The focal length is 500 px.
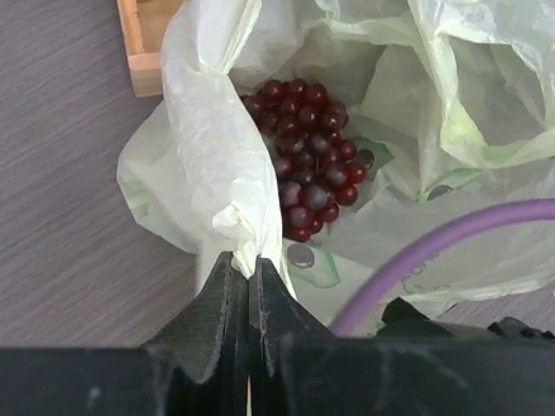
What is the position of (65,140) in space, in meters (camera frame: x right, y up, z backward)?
(-0.193, 0.061, -0.442)

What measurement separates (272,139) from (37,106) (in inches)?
8.58

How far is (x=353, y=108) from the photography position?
45.3cm

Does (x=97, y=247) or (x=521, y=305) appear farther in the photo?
(x=521, y=305)

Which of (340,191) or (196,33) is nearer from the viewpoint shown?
(196,33)

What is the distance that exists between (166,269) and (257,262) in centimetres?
31.4

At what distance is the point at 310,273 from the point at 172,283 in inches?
4.79

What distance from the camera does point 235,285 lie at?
118 mm

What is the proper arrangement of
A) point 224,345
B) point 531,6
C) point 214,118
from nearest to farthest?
point 224,345 → point 214,118 → point 531,6

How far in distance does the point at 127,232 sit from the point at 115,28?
0.662 feet

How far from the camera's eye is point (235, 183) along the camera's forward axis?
0.157 meters

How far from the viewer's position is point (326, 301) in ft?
1.435

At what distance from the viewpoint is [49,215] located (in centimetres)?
42.6

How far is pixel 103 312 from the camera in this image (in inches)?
16.45

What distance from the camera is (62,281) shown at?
1.367 feet

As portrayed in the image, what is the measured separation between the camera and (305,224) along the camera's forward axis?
41.6 cm

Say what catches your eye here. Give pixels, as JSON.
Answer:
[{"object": "plastic bag", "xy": [459, 51]}]

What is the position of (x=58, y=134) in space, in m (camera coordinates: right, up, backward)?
(-0.199, 0.067, -0.443)
